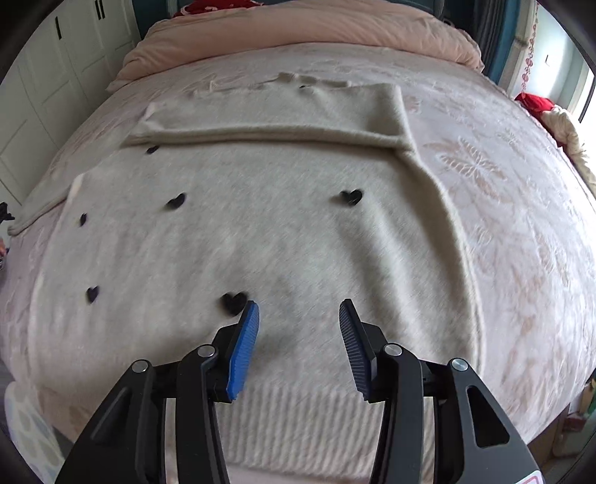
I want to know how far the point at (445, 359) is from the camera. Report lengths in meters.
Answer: 0.138 meters.
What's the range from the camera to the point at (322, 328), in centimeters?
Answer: 16.0 centimeters.
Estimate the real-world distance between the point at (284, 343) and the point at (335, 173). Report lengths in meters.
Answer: 0.173 meters.
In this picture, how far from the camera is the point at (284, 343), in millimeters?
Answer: 156 millimeters.
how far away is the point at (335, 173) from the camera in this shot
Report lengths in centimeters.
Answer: 23.2 centimeters.
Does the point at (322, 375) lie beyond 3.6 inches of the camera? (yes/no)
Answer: Yes.
